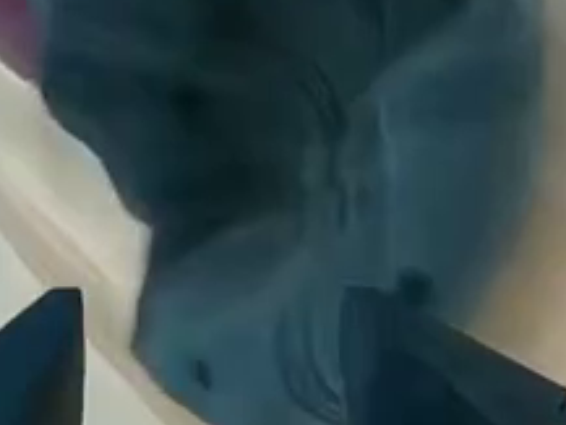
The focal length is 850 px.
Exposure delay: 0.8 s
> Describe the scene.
A blurry close-up shows a large blue-teal fabric item with seams and small dark spots, lying against pale, cream-coloured surfaces. Two dark gripper jaws reach in from the bottom corners, and a bit of something pinkish-purple shows at the top left.
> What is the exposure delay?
The exposure delay is 0.8 s.
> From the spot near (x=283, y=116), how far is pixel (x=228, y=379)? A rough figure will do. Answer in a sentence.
A string stretched from the spot near (x=283, y=116) to pixel (x=228, y=379) would measure 9 centimetres.
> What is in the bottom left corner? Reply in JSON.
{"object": "dark gripper jaw"}
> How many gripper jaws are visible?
Two gripper jaws are visible.
